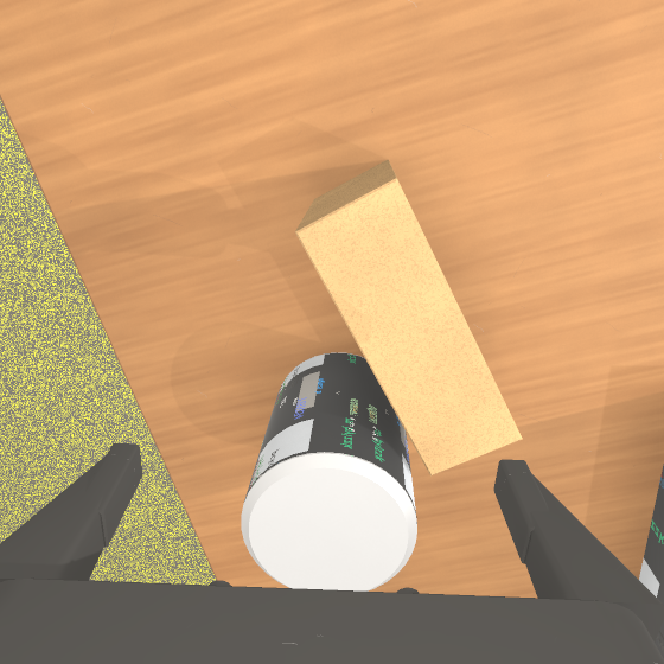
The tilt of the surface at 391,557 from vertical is 90 degrees.
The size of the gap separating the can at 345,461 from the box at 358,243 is 8 mm.
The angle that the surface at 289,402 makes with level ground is 90 degrees.
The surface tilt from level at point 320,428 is 90 degrees.
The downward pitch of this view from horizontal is 69 degrees.
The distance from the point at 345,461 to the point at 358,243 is 85 mm.
